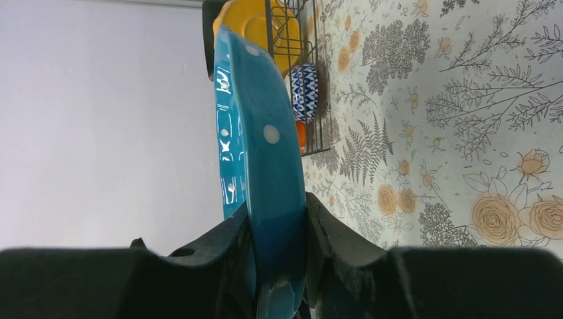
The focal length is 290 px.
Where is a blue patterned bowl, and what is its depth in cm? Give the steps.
Position in the image: (301, 80)
Endpoints: (298, 65), (311, 120)
Size in the image = √((311 − 298)² + (120 − 65)²) = 57 px
Actual size ≈ 10.2 cm
Depth = focal length × actual size / size in the image = 290 × 10.2 / 57 = 51.9 cm
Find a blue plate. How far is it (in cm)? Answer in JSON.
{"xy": [261, 169], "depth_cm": 11.2}
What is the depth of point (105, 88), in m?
0.80
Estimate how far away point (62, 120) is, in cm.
76.6
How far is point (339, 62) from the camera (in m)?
0.48
